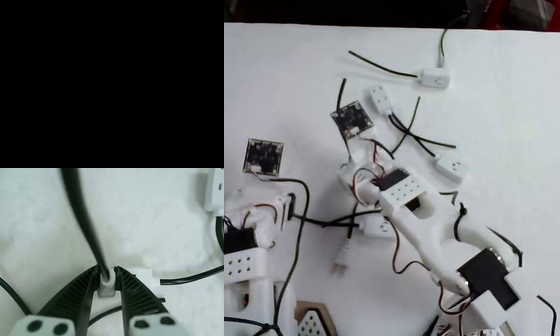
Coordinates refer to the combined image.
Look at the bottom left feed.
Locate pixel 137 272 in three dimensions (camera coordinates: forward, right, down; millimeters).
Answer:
(146, 20, 19)

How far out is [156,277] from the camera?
0.482 ft

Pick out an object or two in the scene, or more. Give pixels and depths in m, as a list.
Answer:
- small white plug [106, 286]: 0.124 m
- white block [144, 274]: 0.146 m

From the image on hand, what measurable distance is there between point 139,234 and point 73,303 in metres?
0.093

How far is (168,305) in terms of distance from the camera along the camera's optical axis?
14.2cm

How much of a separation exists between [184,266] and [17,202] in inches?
7.06

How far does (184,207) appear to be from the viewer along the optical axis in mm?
159

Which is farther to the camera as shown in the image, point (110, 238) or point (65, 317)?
point (110, 238)

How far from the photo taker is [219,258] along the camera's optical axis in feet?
0.489

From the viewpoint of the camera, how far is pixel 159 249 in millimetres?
152

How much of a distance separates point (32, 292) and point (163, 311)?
0.121 meters

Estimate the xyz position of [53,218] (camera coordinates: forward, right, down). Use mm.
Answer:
(160, -62, -34)

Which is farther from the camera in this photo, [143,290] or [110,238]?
[110,238]

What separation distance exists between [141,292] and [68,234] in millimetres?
94

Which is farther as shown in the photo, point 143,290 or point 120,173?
point 120,173

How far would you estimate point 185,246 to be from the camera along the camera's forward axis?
0.152m

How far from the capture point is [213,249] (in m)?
0.151

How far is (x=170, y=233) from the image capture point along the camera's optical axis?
6.09 inches
